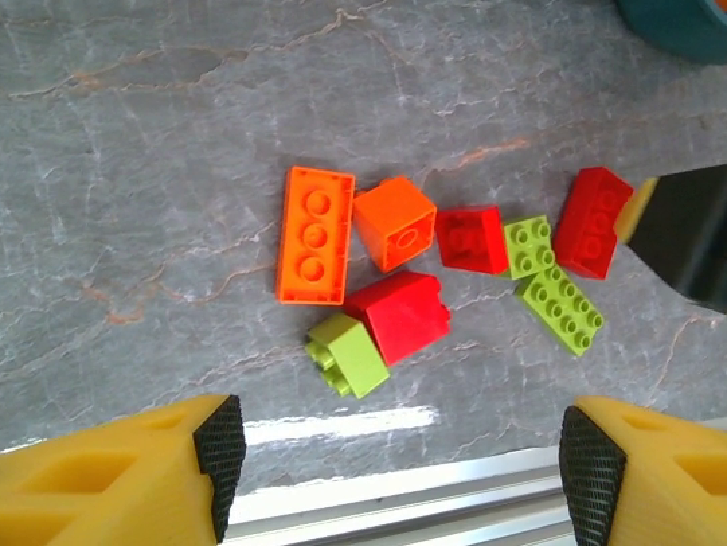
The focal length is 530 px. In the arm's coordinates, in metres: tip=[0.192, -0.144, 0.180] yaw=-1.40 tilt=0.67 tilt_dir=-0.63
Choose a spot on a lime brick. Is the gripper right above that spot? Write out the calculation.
Lime brick: at (348, 354)
Spot straight below the gripper: (224, 301)
Gap right in the picture ≈ 0.049 m
Gap up in the picture ≈ -0.024 m
Picture right, in the arm's axes = (cos(yaw), sin(yaw)) = (cos(-1.40), sin(-1.40)) = (0.170, -0.985)
Picture up, in the arm's axes = (-sin(yaw), cos(yaw)) = (0.985, 0.170)
Move = gap right · picture right + gap up · picture up = 0.049 · (0.170, -0.985) + (-0.024) · (0.985, 0.170) = (-0.015, -0.052) m
Goal = tip + move = (0.192, -0.144) + (-0.015, -0.052) = (0.177, -0.196) m
Length of the move = √((-0.015)² + (-0.052)²) = 0.054 m
Lined up (within 0.02 m)? 0.054 ≥ 0.02, so no
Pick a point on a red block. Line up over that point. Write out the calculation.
Red block: at (399, 316)
Spot straight below the gripper: (224, 301)
Gap right in the picture ≈ 0.075 m
Gap up in the picture ≈ -0.009 m
Picture right, in the arm's axes = (cos(yaw), sin(yaw)) = (cos(-1.40), sin(-1.40)) = (0.170, -0.985)
Picture up, in the arm's axes = (-sin(yaw), cos(yaw)) = (0.985, 0.170)
Move = gap right · picture right + gap up · picture up = 0.075 · (0.170, -0.985) + (-0.009) · (0.985, 0.170) = (0.004, -0.075) m
Goal = tip + move = (0.192, -0.144) + (0.004, -0.075) = (0.196, -0.219) m
Length of the move = √(0.004² + (-0.075)²) = 0.075 m
Already lined up (within 0.02 m)? 0.075 ≥ 0.02, so no
